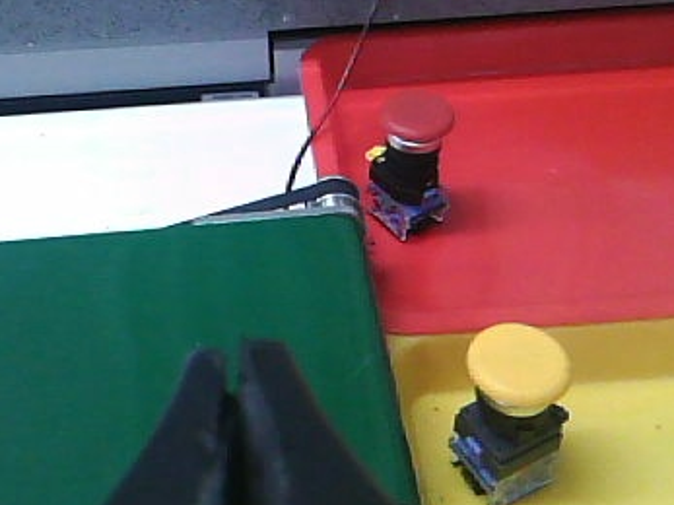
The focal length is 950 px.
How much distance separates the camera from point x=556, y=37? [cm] That's 60.9 cm.
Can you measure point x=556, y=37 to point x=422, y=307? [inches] It's about 8.8 in.
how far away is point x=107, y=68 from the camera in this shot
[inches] The camera is 23.7 in from point x=107, y=68.
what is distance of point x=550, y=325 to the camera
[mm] Maybe 442 mm.
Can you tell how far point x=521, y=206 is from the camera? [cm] Close to 54.2 cm.
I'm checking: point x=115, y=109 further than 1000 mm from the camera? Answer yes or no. no
